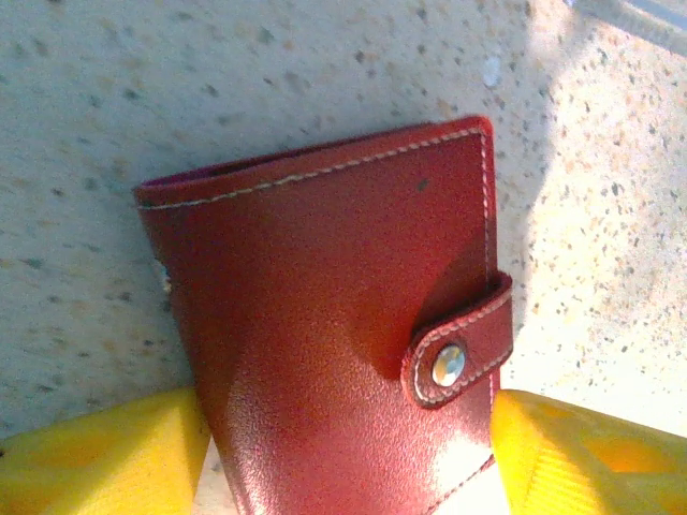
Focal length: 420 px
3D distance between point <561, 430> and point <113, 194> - 9.0 cm
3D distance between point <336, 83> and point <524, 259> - 8.3 cm
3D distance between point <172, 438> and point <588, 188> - 14.4 cm
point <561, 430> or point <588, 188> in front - point <561, 430>
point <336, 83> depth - 9.3 cm
